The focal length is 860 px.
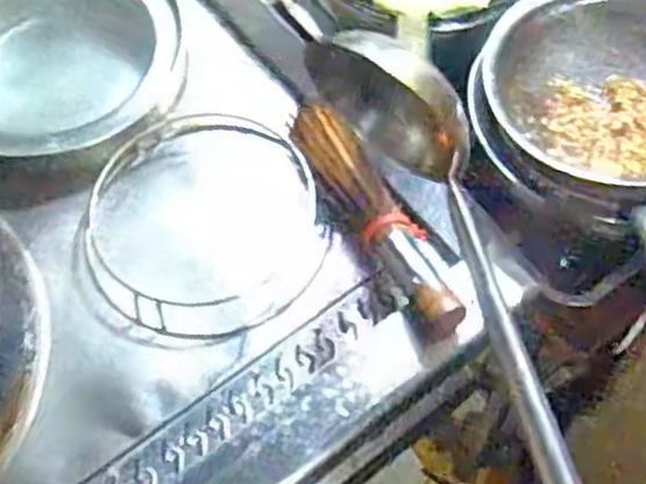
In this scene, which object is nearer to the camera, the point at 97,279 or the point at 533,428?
the point at 533,428

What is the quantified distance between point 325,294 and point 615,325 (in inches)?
11.58

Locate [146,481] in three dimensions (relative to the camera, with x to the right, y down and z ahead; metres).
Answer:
(-0.158, 0.214, 0.781)

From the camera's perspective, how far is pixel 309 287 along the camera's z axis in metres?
0.88

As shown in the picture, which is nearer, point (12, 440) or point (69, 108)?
point (12, 440)

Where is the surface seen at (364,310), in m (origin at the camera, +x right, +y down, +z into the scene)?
(0.042, 0.068, 0.863)

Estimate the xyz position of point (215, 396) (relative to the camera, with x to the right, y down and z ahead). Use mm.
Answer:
(-101, 146, 824)

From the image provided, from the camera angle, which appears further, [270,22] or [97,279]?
[270,22]

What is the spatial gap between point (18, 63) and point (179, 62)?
0.22 metres

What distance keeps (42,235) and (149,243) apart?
0.11 m

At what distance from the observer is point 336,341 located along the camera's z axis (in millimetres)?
847

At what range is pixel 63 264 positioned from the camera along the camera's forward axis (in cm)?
88.2

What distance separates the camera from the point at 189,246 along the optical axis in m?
0.91

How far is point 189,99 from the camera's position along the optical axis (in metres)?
1.00

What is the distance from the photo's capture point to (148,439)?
0.80 m

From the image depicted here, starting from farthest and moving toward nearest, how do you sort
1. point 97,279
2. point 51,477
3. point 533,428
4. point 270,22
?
1. point 270,22
2. point 97,279
3. point 51,477
4. point 533,428

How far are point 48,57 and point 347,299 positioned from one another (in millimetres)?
515

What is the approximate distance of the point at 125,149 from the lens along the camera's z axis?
943mm

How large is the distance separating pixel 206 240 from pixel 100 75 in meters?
0.36

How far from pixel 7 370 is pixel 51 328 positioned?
5.5cm

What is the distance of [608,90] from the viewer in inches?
35.05

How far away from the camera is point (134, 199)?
93.0cm

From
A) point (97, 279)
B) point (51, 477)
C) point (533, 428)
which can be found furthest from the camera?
point (97, 279)
